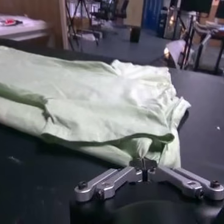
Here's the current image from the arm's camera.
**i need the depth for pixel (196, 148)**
280 millimeters

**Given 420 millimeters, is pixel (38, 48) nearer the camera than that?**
No

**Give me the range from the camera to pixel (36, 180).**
228 millimeters

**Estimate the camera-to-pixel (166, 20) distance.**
6099 millimeters

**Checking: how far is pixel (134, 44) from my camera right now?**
4887 millimeters

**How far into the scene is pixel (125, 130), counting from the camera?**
272 millimeters

